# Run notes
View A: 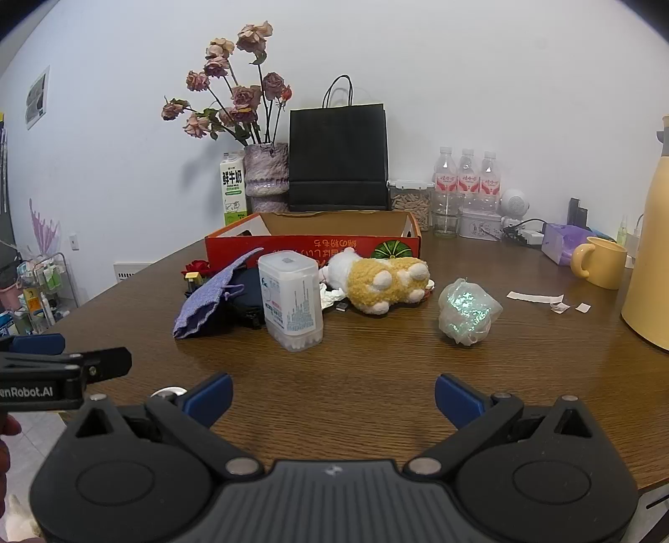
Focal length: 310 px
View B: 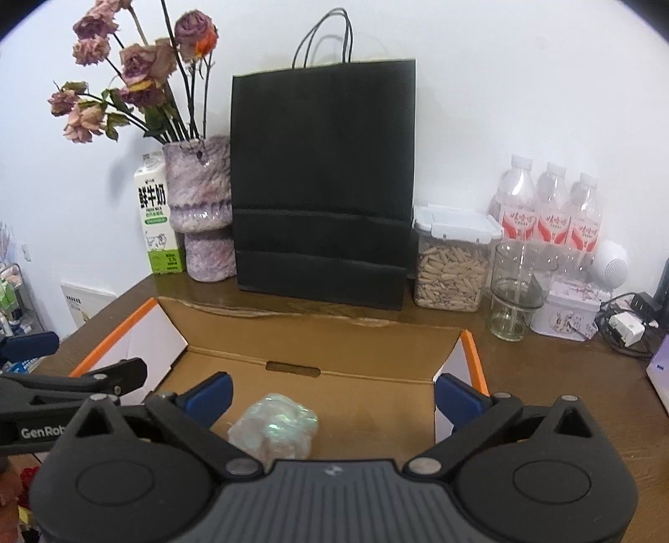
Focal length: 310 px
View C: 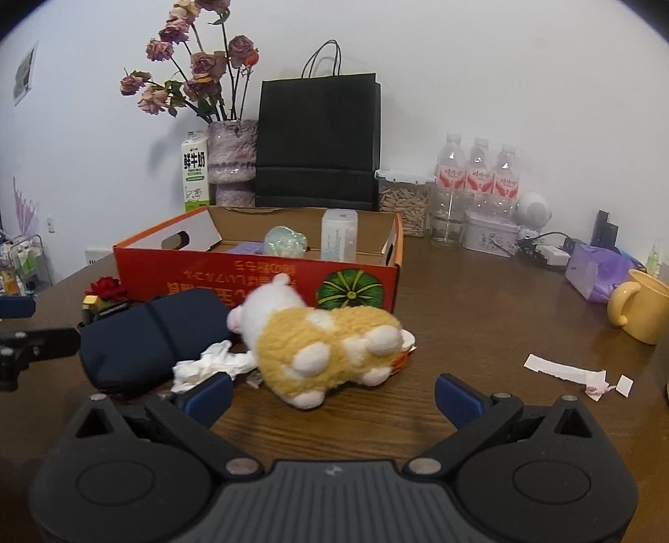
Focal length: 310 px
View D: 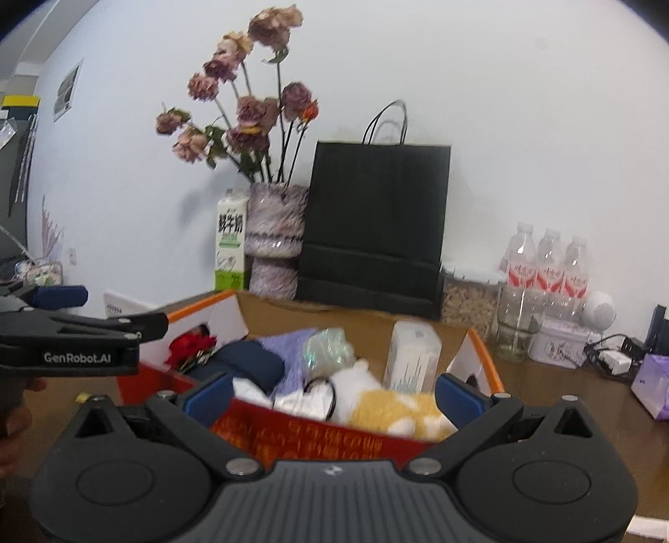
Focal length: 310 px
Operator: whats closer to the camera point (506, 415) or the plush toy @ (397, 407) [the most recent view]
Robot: Point (506, 415)
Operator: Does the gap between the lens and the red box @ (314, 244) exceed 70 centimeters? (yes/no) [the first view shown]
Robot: No
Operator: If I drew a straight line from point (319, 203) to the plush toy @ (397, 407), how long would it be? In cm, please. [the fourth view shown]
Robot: 42.8 centimeters
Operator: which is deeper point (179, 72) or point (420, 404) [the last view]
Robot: Point (179, 72)
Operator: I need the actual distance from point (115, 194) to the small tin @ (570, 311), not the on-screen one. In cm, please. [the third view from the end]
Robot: 96.2 centimeters
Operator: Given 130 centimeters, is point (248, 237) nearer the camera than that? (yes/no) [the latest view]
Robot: Yes
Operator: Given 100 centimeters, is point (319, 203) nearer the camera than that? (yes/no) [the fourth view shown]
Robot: Yes
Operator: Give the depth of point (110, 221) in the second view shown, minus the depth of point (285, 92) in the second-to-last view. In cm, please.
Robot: 11.9 centimeters
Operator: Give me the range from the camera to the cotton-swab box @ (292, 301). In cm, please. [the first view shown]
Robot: 27.7 centimeters
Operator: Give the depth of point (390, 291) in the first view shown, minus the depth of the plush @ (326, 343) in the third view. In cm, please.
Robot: 15.0 centimeters
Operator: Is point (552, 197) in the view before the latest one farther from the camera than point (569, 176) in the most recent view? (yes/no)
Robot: Yes
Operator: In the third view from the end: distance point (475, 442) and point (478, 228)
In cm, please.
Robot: 35.4 centimeters
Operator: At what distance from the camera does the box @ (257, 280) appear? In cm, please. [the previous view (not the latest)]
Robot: 28.0 centimeters
